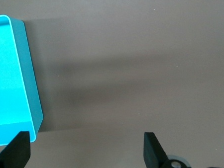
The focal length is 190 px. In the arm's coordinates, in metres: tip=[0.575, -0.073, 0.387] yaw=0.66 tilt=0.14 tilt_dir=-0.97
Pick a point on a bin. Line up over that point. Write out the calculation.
Bin: pixel (29, 75)
Spot straight below the gripper: (97, 53)
Error right in the picture ≈ -0.182 m
Error up in the picture ≈ -0.046 m
Picture right, in the arm's axes = (cos(yaw), sin(yaw)) = (cos(0.66), sin(0.66)) = (0.790, 0.613)
Picture up, in the arm's axes = (-sin(yaw), cos(yaw)) = (-0.613, 0.790)
Move = error right × picture right + error up × picture up = -0.182 × (0.790, 0.613) + (-0.046) × (-0.613, 0.790) = (-0.116, -0.148) m
New position = tip + move = (0.575, -0.073) + (-0.116, -0.148) = (0.459, -0.221) m
Length of the move = √((-0.116)² + (-0.148)²) = 0.188 m
Lined up before the move (within 0.02 m)? 0.188 ≥ 0.02, so no
